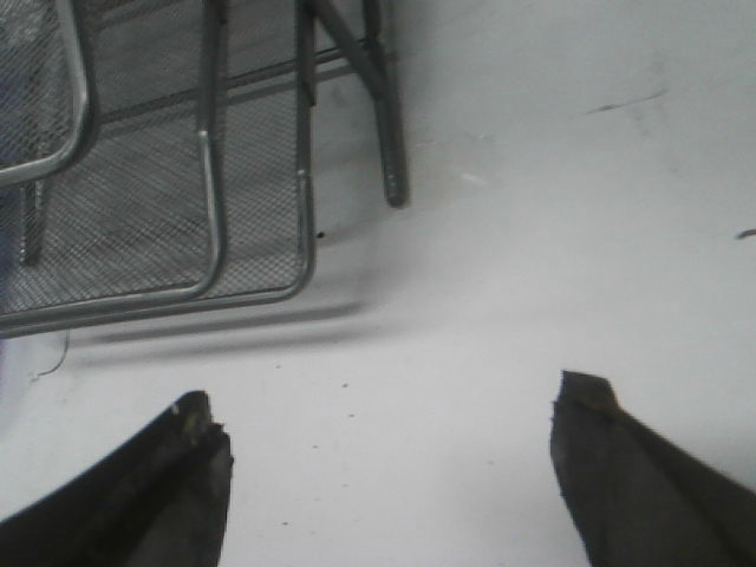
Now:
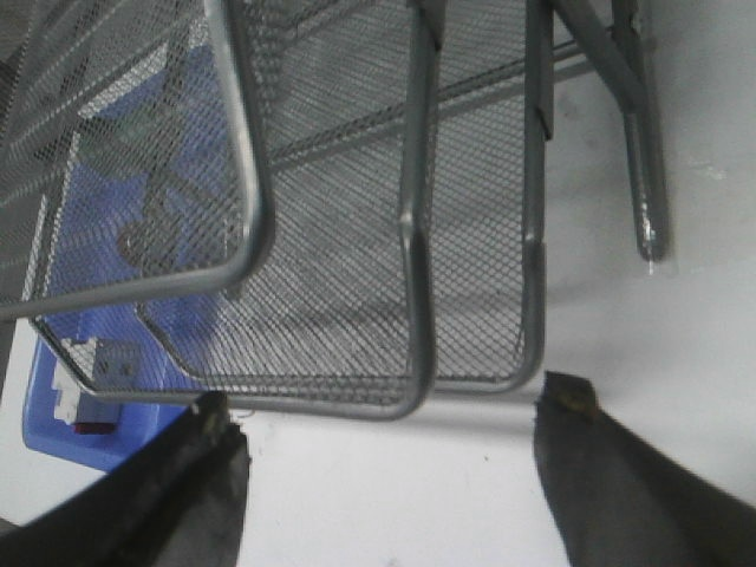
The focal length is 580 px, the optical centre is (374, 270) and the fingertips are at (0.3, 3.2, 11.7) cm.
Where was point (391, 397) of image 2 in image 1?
[194, 281]
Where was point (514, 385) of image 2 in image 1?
[295, 290]
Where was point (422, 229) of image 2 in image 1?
[214, 140]
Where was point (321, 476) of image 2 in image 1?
[130, 411]
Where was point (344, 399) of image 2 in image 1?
[153, 289]
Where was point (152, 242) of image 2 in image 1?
out of view
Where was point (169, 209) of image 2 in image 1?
out of view
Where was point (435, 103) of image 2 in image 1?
[223, 72]
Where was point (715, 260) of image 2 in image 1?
[434, 204]
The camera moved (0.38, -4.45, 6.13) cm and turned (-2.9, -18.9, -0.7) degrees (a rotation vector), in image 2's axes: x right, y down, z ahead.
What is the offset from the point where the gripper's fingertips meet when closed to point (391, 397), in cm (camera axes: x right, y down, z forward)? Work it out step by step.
Same point in image 1: (194, 281)
Lens distortion: small
Without the rotation = (194, 281) rotated by (2.9, 18.9, 0.7) degrees = (391, 251)
Disparity in y = 251 - 397 = -146 px
Pixels from centre = 251 - 270 = -19 px
Depth = (focal length · move down - pixels from centre · move ahead) / disparity = (580 · (-4.45) - (-19) · 6.13) / (-146) = (-2581 - (-116.47)) / (-146) = -2464.53 / (-146) = 16.9 cm
Right of the camera = (x - centre x) · depth / focal length = (391 - 374) · 16.9 / 580 = 0.5 cm
Down from the camera = (y - centre y) · depth / focal length = (397 - 270) · 16.9 / 580 = 3.7 cm
Offset = (right, down, depth) - fingertips = (0.5, 3.7, 16.9) - (0.3, 3.2, 11.7) = (0.2, 0.5, 5.2) cm
Between the fingers? no
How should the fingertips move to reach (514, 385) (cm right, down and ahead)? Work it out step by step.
Same point in image 1: (295, 290)
Lens distortion: small
Without the rotation = (295, 290) rotated by (2.9, 18.9, 0.7) degrees = (488, 261)
Disparity in y = 261 - 385 = -124 px
Pixels from centre = 261 - 270 = -9 px
Depth = (focal length · move down - pixels from centre · move ahead) / disparity = (580 · (-4.45) - (-9) · 6.13) / (-124) = (-2581 - (-55.17)) / (-124) = -2525.83 / (-124) = 20.4 cm
Right of the camera = (x - centre x) · depth / focal length = (514 - 374) · 20.4 / 580 = 4.9 cm
Down from the camera = (y - centre y) · depth / focal length = (385 - 270) · 20.4 / 580 = 4.0 cm
Offset = (right, down, depth) - fingertips = (4.9, 4.0, 20.4) - (0.3, 3.2, 11.7) = (4.6, 0.8, 8.7) cm
Between the fingers? no
